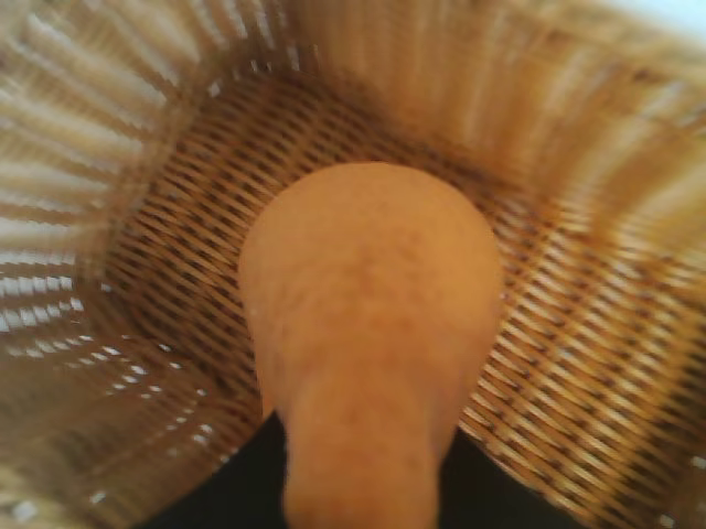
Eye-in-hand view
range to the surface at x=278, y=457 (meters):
0.08
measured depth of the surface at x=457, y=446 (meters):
0.08
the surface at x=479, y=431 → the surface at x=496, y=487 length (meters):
0.11
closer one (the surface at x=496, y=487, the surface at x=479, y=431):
surface at x=496, y=487
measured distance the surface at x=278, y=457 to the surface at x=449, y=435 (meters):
0.03
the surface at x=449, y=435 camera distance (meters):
0.09
